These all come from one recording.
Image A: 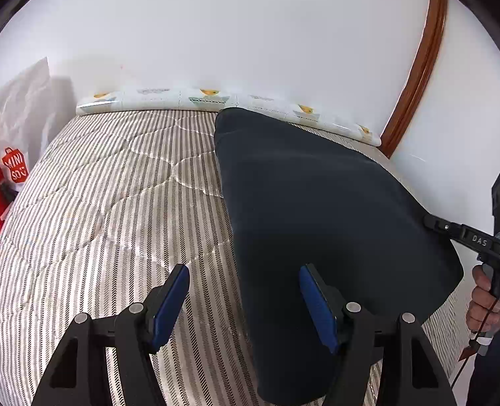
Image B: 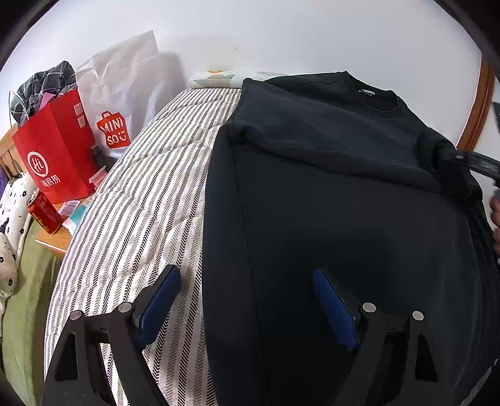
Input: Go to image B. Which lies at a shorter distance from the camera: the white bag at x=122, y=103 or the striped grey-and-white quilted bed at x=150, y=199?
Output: the striped grey-and-white quilted bed
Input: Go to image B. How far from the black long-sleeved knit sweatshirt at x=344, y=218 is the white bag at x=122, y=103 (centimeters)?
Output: 42.9 cm
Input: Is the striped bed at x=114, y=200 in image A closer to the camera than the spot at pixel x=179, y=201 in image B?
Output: no
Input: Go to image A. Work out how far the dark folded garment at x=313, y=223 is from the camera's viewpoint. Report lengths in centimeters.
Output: 14.1 cm
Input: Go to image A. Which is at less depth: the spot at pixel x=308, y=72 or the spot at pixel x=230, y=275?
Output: the spot at pixel x=230, y=275
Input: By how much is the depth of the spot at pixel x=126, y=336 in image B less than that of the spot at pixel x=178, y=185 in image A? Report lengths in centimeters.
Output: 17.7 cm
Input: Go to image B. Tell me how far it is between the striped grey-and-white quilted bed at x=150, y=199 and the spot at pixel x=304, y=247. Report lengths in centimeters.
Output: 12.9 cm
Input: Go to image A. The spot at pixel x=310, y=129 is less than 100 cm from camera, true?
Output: yes
